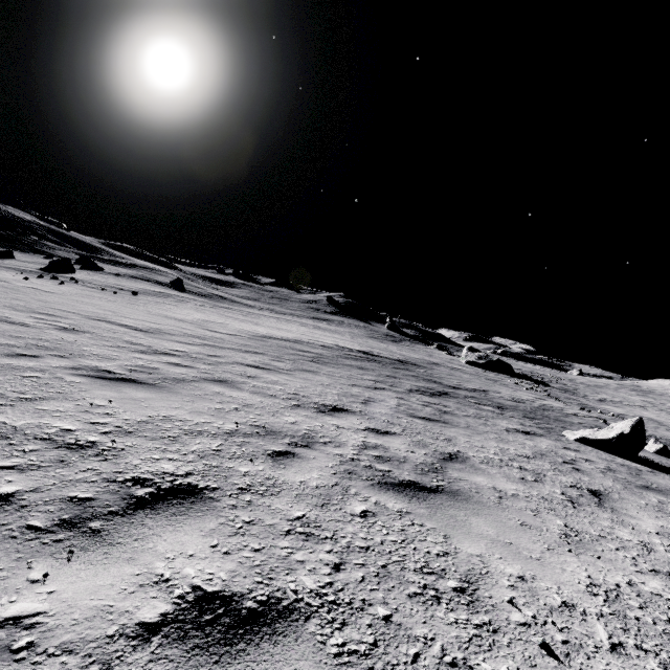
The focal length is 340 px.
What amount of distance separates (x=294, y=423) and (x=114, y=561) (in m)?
3.11

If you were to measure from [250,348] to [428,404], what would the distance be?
6.38 metres

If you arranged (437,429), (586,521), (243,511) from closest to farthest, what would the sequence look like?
1. (243,511)
2. (586,521)
3. (437,429)

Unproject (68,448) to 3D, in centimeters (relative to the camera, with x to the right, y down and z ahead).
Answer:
(-204, 87, 257)

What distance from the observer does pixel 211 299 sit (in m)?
44.2

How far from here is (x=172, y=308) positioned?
20.2 metres

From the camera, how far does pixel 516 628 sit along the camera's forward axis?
6.07ft

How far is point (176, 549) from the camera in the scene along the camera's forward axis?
1820mm

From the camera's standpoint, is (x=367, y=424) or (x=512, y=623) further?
(x=367, y=424)

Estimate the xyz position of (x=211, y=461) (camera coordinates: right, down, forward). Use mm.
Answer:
(-1083, 1111, 2949)

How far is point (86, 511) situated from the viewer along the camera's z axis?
1937 millimetres

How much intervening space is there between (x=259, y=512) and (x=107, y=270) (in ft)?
158

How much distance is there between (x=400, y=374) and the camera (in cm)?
1562

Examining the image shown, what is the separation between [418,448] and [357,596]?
341 cm

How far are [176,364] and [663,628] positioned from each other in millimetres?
6993

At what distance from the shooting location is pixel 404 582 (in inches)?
78.8

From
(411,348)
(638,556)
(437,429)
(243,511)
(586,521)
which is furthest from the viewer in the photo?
(411,348)

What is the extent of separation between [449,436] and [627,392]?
6545 cm

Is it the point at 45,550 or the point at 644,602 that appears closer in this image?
the point at 45,550

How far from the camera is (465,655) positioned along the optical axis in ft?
5.22

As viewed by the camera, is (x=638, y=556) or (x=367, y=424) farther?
(x=367, y=424)

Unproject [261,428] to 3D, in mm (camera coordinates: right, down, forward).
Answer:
(-910, 1155, 4129)

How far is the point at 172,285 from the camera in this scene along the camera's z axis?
45.8m
